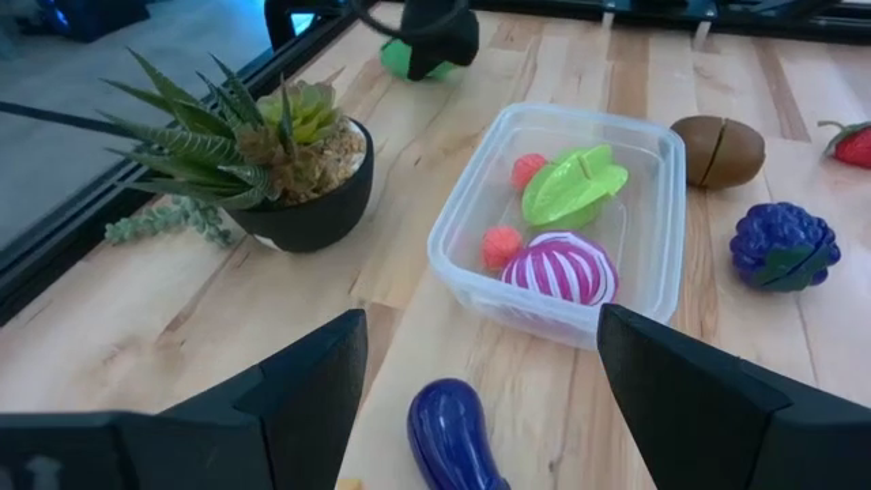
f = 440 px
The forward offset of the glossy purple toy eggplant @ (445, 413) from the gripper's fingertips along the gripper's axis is 2 in.
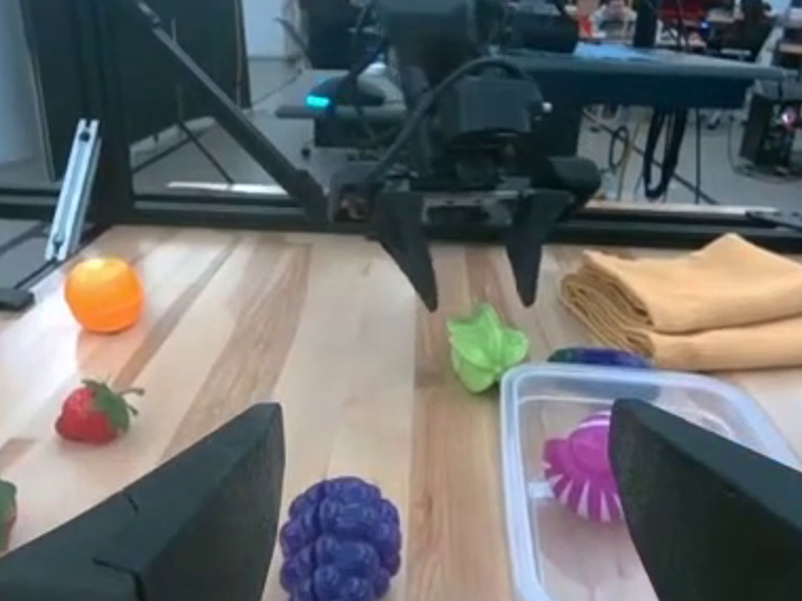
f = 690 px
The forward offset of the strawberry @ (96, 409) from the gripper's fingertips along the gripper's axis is 9 in.
